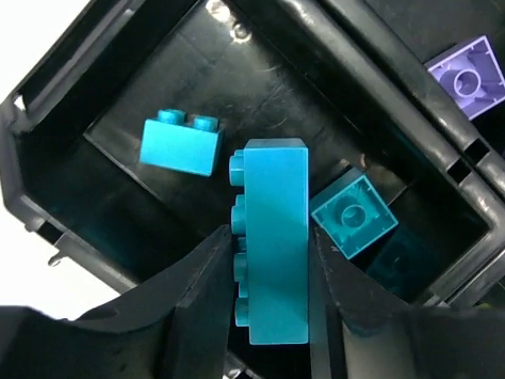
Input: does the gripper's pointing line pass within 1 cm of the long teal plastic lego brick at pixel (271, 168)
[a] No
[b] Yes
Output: a
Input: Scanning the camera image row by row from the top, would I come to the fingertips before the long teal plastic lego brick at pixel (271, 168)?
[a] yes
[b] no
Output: b
